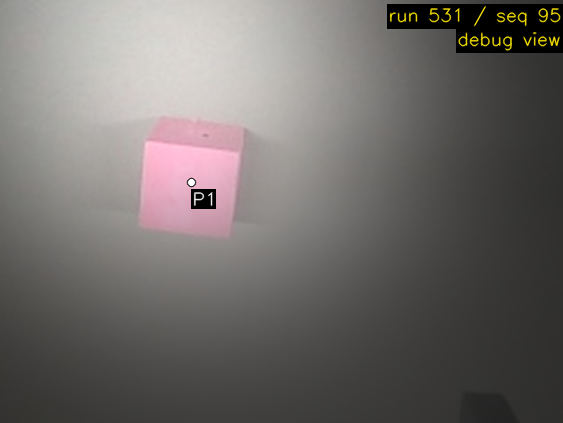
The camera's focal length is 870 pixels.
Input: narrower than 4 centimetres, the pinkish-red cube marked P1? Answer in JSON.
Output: {"result": false}
